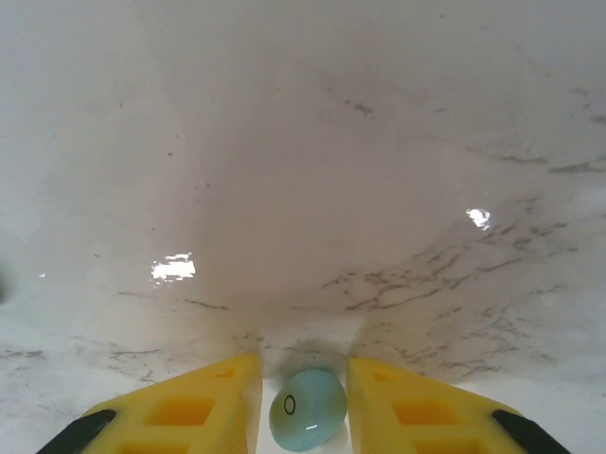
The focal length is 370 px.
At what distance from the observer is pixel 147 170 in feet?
0.231

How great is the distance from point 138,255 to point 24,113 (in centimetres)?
3.3

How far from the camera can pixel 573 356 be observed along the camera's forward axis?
0.085 m

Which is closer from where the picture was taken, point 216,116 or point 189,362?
point 216,116

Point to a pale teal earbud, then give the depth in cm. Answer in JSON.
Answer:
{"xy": [307, 409], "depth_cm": 8.5}

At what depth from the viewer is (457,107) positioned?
0.061m

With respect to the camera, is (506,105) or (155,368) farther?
(155,368)

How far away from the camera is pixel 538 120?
0.061 metres

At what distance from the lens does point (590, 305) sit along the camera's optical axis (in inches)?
3.08

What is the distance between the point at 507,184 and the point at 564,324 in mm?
38

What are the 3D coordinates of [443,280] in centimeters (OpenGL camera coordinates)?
(2.9, -1.1, -7.8)

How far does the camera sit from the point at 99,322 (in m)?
0.090

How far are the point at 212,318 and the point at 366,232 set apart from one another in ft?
0.136

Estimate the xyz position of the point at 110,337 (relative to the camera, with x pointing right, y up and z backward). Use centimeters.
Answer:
(-4.8, -2.7, -9.2)

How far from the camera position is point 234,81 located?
2.44 inches

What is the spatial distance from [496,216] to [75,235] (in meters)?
0.085

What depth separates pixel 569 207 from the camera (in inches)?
2.69
